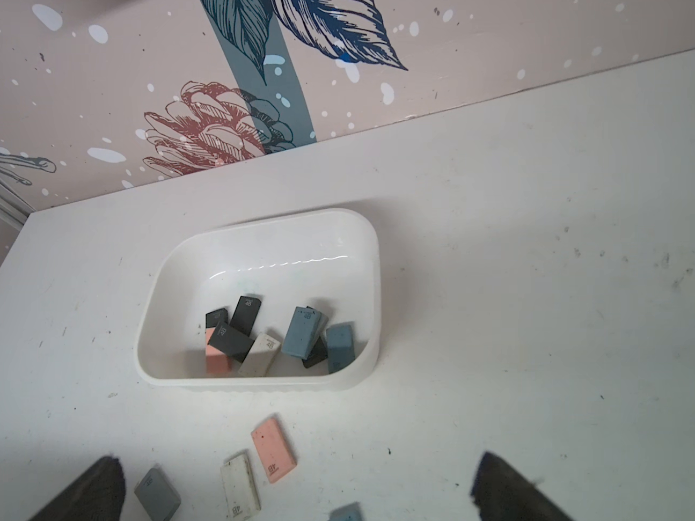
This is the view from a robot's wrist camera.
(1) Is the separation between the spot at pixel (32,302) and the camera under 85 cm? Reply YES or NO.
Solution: YES.
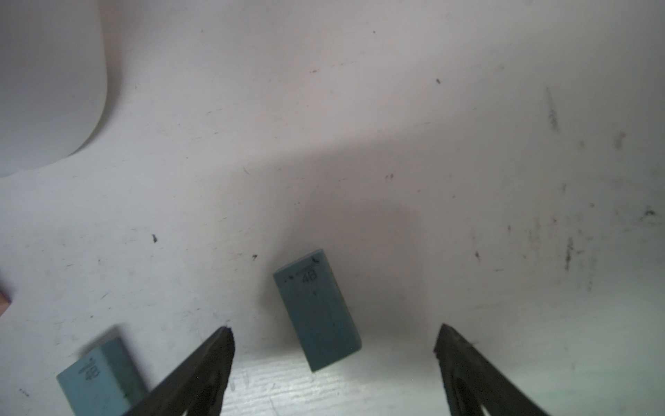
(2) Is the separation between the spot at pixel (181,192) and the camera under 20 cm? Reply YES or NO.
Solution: YES.
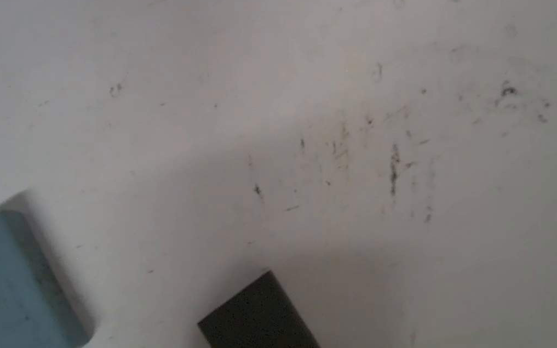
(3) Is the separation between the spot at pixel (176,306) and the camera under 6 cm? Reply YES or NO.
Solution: NO.
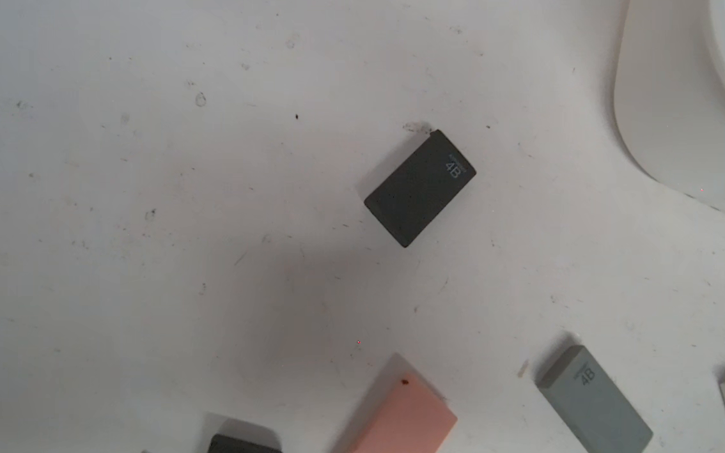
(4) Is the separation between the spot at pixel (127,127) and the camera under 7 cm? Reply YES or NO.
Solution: NO.
